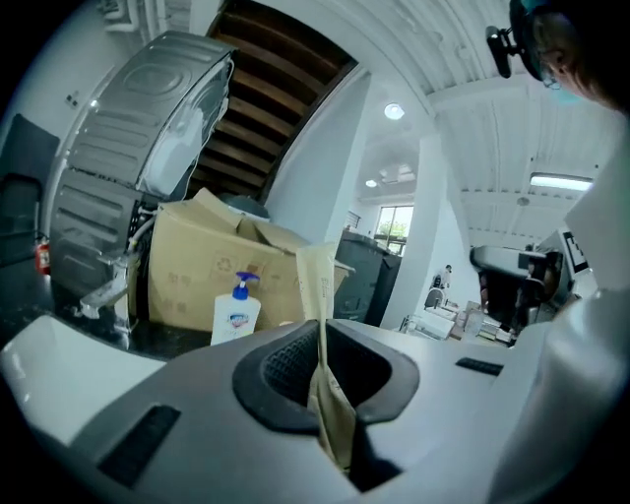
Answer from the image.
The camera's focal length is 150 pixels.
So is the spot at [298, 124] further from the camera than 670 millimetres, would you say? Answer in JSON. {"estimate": true}
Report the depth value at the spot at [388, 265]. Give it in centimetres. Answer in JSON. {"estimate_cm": 137.5}
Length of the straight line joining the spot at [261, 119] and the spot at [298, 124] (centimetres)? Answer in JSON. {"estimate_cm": 38.1}
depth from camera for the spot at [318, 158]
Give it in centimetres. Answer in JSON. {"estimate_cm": 100.7}
